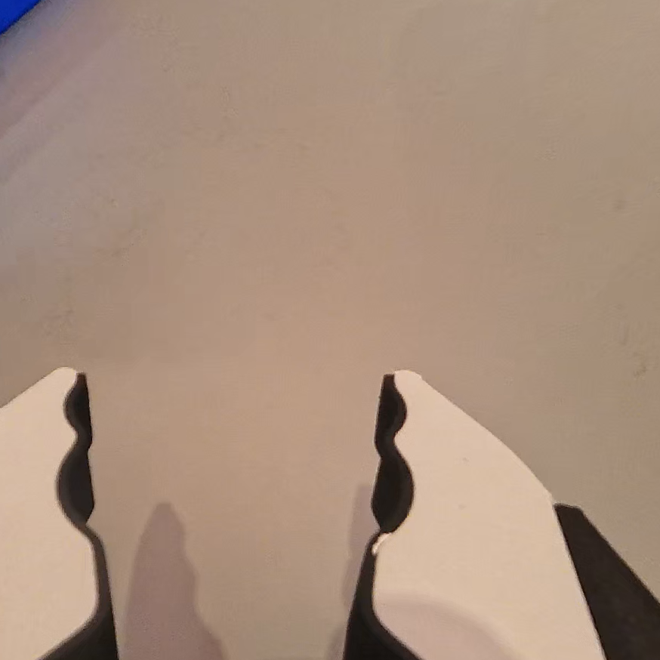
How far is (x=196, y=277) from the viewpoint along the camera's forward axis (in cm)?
29.4

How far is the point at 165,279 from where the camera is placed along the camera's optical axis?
29.7cm

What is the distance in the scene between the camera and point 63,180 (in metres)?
0.363

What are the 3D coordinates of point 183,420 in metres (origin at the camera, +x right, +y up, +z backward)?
(-0.063, -0.040, -0.246)

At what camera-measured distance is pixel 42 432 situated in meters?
0.095

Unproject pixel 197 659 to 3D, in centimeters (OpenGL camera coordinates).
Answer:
(-4.5, -11.3, -18.8)

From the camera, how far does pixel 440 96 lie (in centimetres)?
33.1

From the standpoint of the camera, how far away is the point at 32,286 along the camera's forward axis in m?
0.314

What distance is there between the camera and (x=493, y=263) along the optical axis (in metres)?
0.264

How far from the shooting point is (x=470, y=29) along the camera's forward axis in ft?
1.165

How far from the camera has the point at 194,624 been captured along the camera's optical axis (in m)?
0.195

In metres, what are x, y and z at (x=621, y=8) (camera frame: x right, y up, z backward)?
(0.131, 0.145, -0.338)
